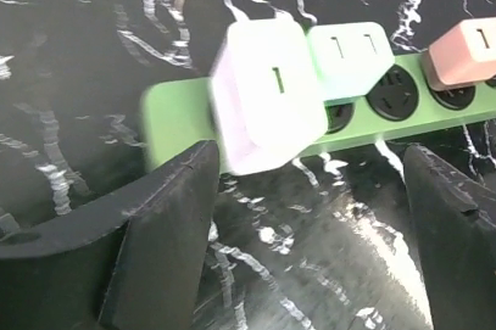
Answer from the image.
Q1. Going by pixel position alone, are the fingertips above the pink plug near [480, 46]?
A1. no

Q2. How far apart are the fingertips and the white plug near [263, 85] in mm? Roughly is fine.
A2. 52

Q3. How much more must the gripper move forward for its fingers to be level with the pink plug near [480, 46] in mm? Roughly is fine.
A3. 105

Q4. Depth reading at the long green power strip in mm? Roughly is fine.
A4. 232

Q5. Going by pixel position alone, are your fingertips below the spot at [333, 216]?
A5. no

